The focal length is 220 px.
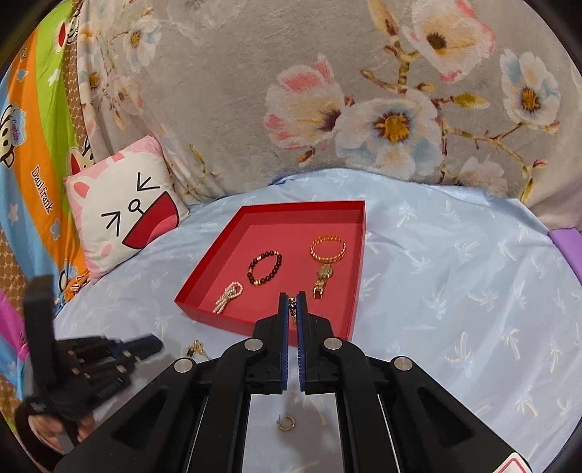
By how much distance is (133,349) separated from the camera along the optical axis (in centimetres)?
16.5

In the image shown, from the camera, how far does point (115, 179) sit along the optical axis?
18.18 inches

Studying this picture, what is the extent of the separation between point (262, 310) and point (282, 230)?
173 millimetres

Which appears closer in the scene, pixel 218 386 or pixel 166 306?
pixel 218 386

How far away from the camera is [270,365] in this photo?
0.235 feet

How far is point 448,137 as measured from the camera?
1.020 feet

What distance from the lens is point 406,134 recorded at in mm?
343

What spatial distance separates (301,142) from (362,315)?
0.355 meters

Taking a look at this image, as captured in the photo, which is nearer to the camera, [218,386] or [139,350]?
[218,386]

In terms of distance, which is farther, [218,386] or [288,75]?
[288,75]

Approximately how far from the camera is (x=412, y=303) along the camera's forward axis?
0.835 feet

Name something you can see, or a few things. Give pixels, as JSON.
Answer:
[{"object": "thin chain", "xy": [291, 303]}]

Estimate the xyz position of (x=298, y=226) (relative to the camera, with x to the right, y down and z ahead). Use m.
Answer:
(0.012, -0.035, 0.425)

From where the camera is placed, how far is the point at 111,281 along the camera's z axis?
17.44 inches

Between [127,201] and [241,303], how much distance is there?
44.7 cm

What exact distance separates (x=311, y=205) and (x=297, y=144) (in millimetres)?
152

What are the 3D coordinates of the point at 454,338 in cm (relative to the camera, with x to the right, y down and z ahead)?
(19.1, 11.0, 19.7)

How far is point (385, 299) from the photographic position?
0.888 feet
